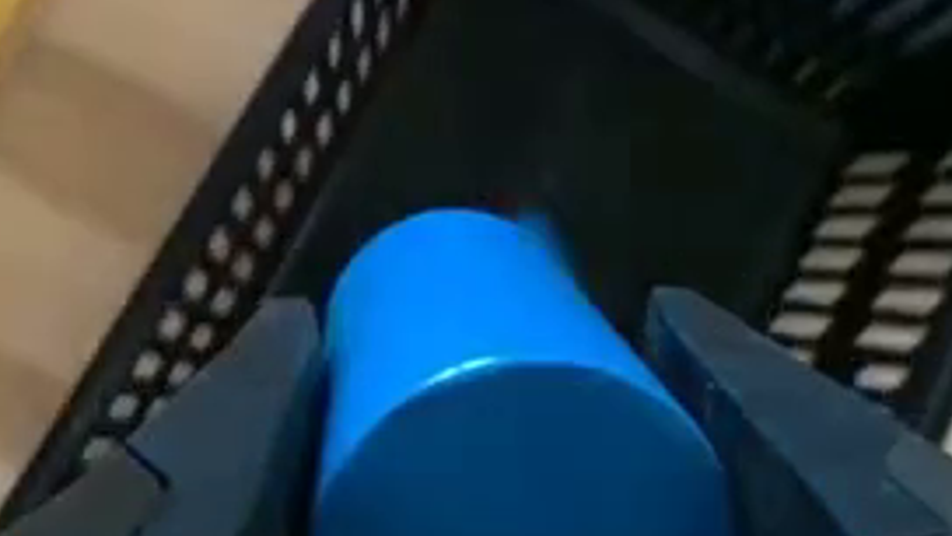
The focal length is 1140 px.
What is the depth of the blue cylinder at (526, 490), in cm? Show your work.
Actual span ≈ 2.8 cm
Edge pixels: (321, 478), (727, 502)
Span in pixels = √((727 - 321)² + (502 - 478)²) = 407 px
Depth = focal length · actual span / span in pixels = 1140 · 2.8 / 407 = 7.8 cm
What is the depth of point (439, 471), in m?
0.08
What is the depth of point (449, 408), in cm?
7.5
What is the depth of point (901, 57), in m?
0.20
